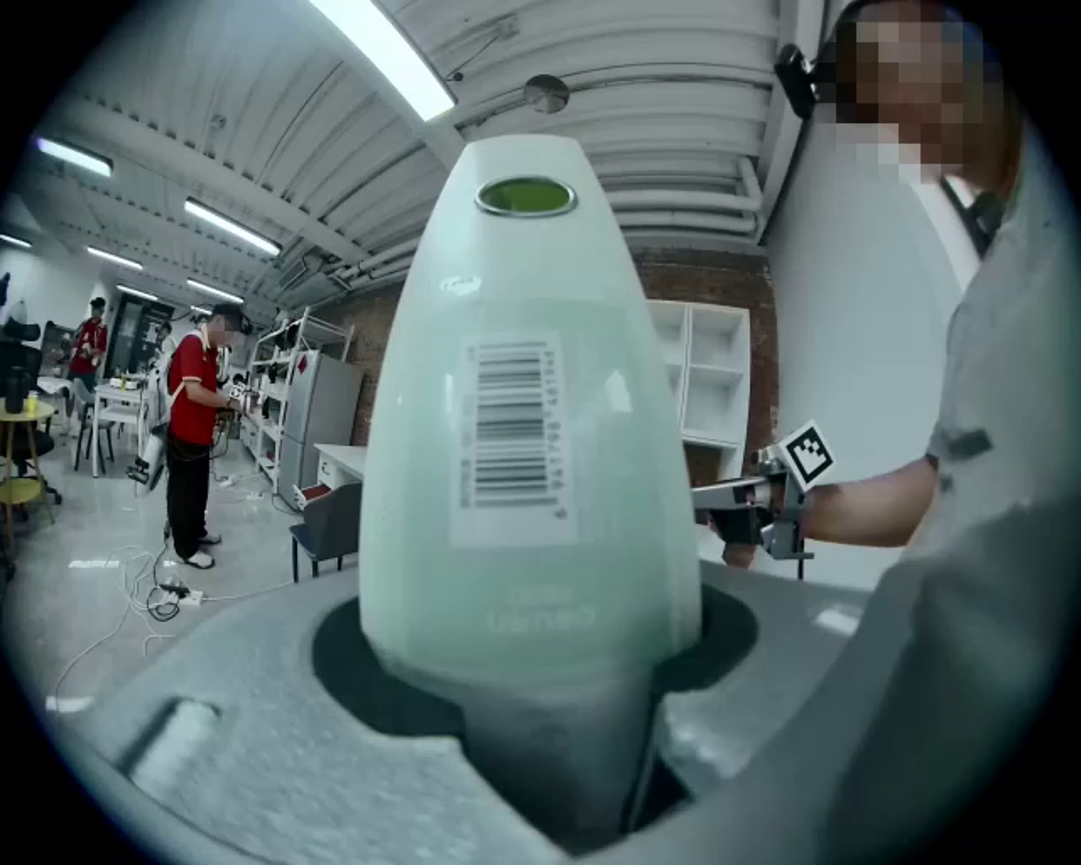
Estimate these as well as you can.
Input: Please work out how wide the barcode label is. Measure in mm.
Output: Approximately 33 mm.
